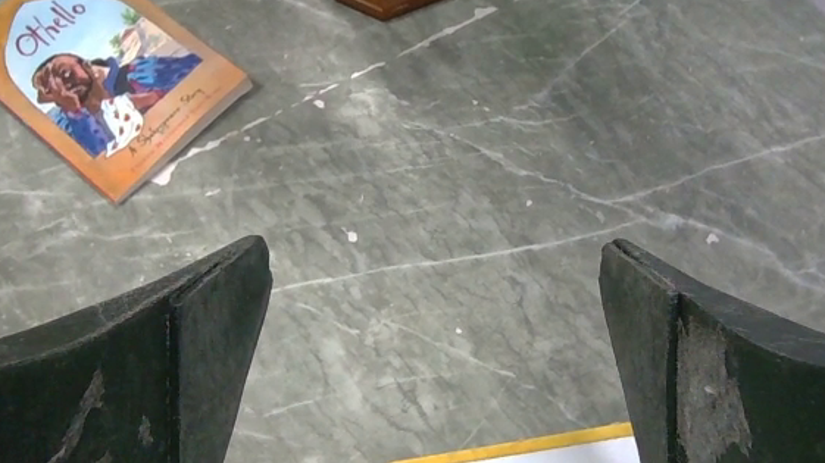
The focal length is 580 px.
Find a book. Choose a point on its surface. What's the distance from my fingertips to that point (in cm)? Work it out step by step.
Where the fingertips would meet: at (444, 245), depth ~ 14.9 cm
Book: at (87, 62), depth ~ 43.6 cm
Forward = object depth - fingertip depth = 43.6 - 14.9 = 28.7 cm
Right of the fingertips ~ -27.8 cm
Down from the fingertips ~ -10.6 cm
Total distance = sqrt(forward**2 + right**2 + down**2) = sqrt(28.7**2 + (-27.8)**2 + (-10.6)**2) = 41.3 cm
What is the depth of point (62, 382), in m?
0.067
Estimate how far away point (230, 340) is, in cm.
12.0
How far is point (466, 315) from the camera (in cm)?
39.2
